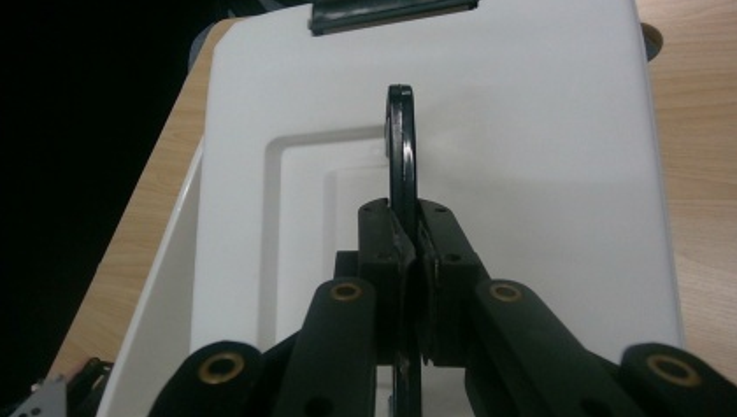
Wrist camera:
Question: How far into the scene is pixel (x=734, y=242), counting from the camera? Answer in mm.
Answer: 254 millimeters

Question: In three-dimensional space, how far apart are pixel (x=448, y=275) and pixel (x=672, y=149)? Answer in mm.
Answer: 308 millimeters

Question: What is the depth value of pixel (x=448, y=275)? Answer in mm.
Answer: 76 millimeters

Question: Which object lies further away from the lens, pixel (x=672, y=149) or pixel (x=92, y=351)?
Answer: Pixel (x=92, y=351)

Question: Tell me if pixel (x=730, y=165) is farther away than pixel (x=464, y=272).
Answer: Yes

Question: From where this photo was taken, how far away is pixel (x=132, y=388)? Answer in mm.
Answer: 251 millimeters

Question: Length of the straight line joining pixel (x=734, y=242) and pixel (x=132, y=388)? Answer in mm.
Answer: 413 millimeters

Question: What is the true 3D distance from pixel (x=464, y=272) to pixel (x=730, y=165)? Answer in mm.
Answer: 313 millimeters

